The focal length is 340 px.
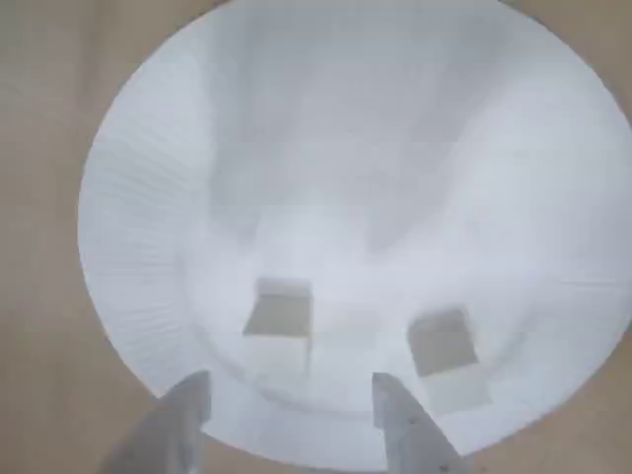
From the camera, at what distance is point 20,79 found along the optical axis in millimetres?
102

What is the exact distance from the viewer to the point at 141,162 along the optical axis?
0.104 meters

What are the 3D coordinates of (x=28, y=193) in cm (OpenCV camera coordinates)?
(-9.0, -2.3, 11.9)

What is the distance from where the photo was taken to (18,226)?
0.126 metres

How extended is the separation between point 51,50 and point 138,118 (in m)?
0.033

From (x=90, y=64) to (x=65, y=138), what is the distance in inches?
0.98

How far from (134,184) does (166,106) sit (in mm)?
27

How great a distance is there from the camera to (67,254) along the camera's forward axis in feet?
0.427

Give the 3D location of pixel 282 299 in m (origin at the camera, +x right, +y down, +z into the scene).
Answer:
(-0.002, 0.015, 0.127)

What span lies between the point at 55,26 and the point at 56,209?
5.7 centimetres

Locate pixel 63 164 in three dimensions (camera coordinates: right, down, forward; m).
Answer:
(-0.074, -0.031, 0.113)

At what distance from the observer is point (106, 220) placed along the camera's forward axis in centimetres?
11.3

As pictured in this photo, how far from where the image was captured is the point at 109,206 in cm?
11.1

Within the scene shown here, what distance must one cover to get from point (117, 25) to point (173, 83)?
0.077 ft

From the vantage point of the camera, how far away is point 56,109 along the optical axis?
106 mm

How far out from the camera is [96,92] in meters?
0.103

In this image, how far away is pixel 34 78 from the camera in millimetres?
102
